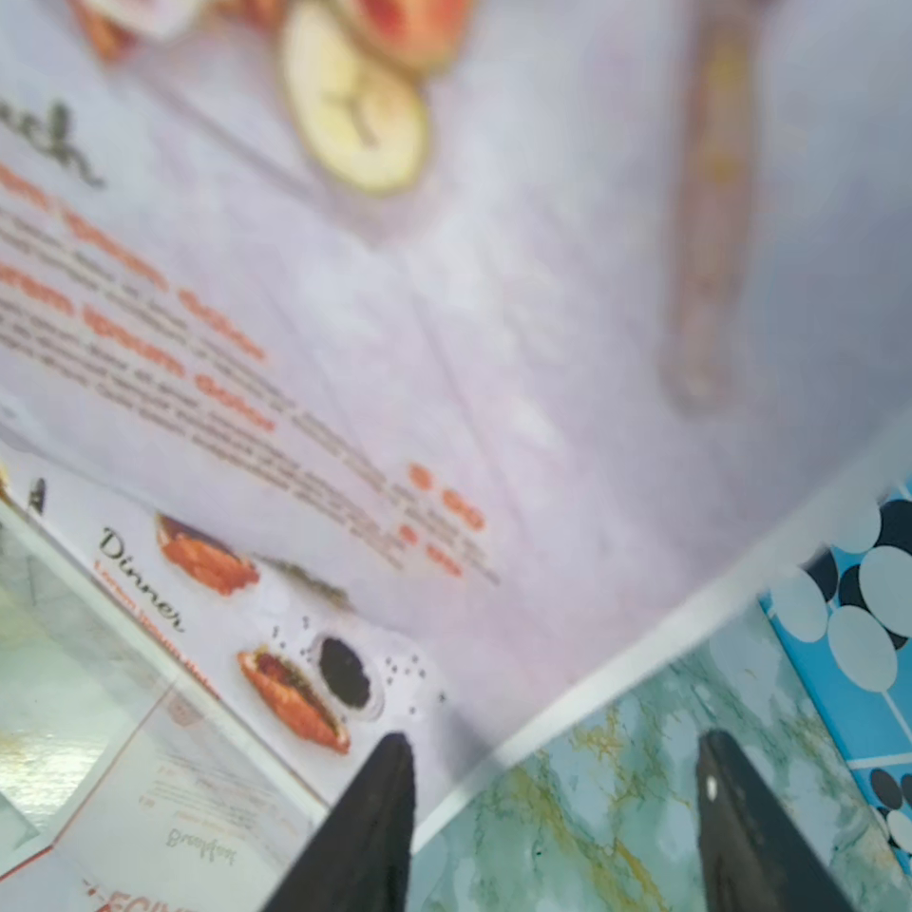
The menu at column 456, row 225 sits 76mm from the gripper's fingertips.
